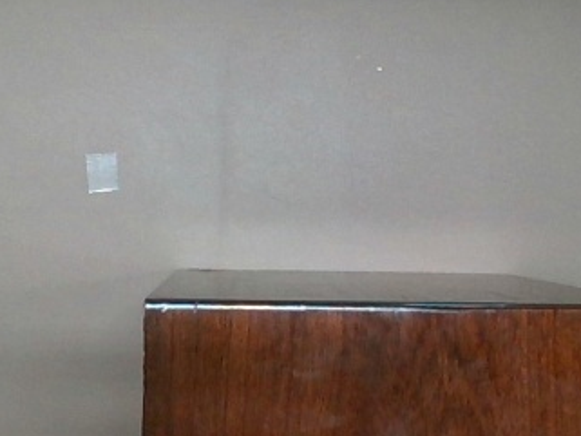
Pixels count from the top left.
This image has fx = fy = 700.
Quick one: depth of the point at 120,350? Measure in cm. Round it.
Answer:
53
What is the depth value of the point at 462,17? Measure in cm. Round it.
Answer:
56
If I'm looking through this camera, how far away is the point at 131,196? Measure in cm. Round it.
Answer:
54
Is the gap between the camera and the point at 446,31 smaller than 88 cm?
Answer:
Yes.
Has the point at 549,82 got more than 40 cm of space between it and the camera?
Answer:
Yes.
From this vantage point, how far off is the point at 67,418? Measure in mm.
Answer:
529
